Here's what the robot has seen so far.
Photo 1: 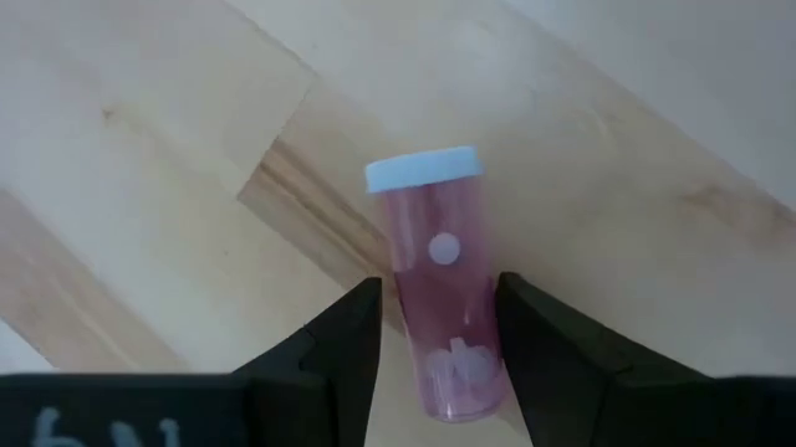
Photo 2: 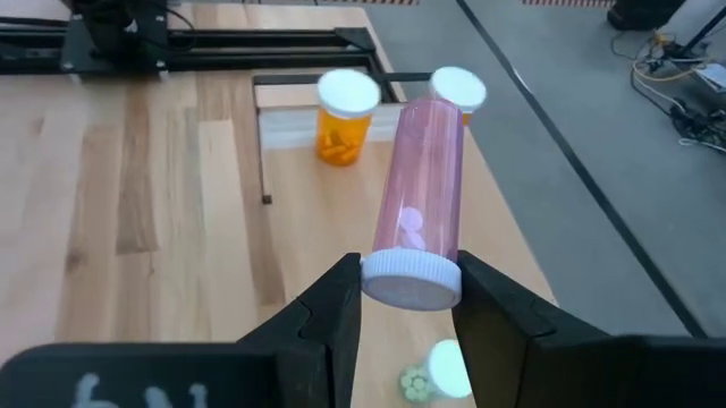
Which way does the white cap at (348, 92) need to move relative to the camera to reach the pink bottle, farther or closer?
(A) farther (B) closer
B
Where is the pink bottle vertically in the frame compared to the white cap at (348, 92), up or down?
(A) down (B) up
A
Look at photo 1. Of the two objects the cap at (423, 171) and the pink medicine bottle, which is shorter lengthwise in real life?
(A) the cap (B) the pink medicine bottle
A
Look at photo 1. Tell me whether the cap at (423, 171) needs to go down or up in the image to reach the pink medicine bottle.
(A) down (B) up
A
